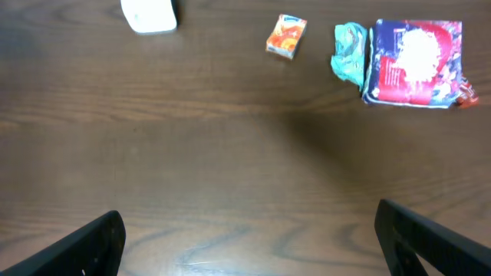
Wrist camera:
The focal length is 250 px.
Estimate how far the pale teal packet at x=350, y=33 sits to the left or right of the gripper tips. [centimetres] Format: JSON Count left as positive.
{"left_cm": -17.8}

Which way is the small orange packet at x=281, y=42 from the hand, and how far along each of the hand's axes? [centimetres] Format: JSON Use signs: + is left and up and forward.
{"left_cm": -6.5, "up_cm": 4.1, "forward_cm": 39.1}

find the forward offset of the pale teal packet at x=350, y=33 from the fingertips along the approach axis
[centimetres] Format: JSON
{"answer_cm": 38.2}

In the gripper's camera frame: up or down to point at the pale teal packet at x=350, y=33? Format: JSON
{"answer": "up"}

